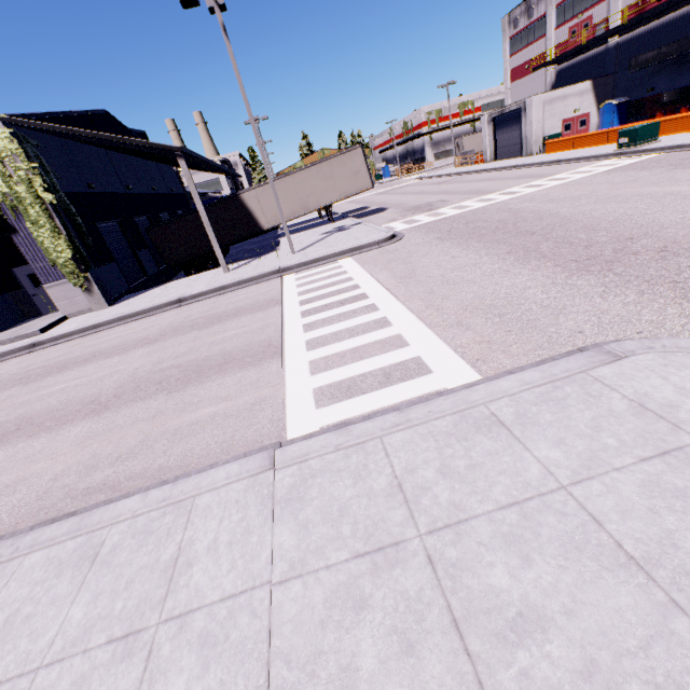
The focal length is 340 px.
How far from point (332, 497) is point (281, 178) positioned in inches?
923

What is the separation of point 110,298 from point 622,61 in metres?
44.8

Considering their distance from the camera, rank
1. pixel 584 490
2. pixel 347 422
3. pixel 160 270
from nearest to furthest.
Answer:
pixel 584 490, pixel 347 422, pixel 160 270

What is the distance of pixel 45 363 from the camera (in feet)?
36.9

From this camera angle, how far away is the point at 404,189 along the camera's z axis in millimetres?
40062

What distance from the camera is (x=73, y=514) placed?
4.32 metres

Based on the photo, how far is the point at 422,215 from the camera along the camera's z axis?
63.8 ft

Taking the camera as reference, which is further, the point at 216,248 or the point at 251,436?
the point at 216,248

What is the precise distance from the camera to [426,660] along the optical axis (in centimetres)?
209

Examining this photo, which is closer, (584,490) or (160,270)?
(584,490)

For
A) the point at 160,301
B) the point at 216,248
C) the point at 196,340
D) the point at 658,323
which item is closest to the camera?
the point at 658,323

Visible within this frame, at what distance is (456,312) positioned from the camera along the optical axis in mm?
6984

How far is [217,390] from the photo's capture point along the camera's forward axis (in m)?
6.51

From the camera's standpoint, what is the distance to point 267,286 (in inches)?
520

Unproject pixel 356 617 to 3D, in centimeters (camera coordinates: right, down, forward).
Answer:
(8, 188, 238)

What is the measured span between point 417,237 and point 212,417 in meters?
11.6

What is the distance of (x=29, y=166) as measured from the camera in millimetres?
13664

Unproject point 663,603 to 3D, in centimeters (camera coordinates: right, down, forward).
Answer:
(189, 153, 205)

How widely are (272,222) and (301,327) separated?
58.2 feet

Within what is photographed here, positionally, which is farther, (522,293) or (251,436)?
(522,293)

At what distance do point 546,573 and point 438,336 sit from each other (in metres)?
4.27

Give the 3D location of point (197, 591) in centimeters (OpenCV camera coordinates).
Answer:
(-120, 202, 282)

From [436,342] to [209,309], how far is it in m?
8.92
